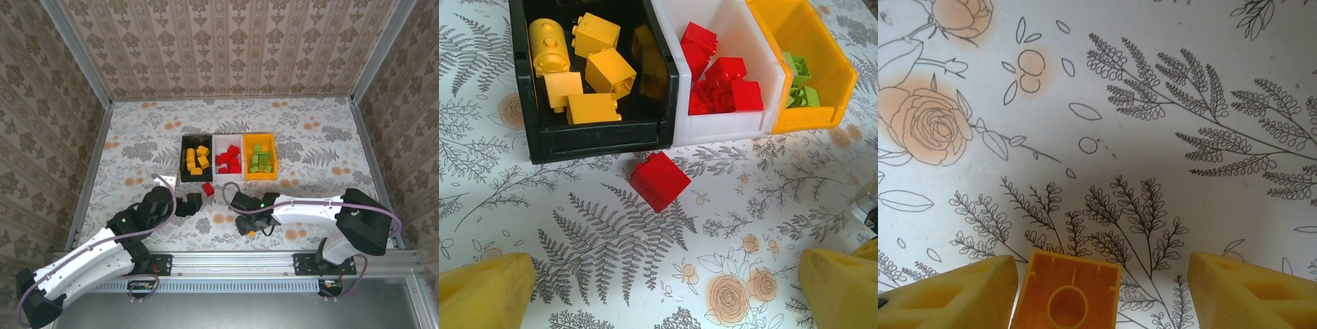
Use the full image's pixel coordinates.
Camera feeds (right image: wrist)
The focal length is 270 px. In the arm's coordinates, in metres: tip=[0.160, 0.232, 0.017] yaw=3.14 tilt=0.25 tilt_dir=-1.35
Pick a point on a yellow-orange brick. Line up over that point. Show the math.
Yellow-orange brick: pixel (1067, 295)
Where the gripper would land: (1102, 266)
Gap right in the image ≈ -0.012 m
Gap up in the image ≈ -0.007 m
Image right, in the arm's axes = (cos(yaw), sin(yaw)) = (cos(3.14), sin(3.14)) = (-1.000, 0.002)
Image up, in the arm's axes = (-sin(yaw), cos(yaw)) = (-0.002, -1.000)
Move = gap right · image right + gap up · image up = -0.012 · (-1.000, 0.002) + (-0.007) · (-0.002, -1.000) = (0.012, 0.007) m
New position = tip + move = (0.160, 0.232) + (0.012, 0.007) = (0.172, 0.239) m
Length of the move = √(0.012² + 0.007²) = 0.014 m
Already lined up (within 0.02 m)? 0.014 < 0.02, so yes
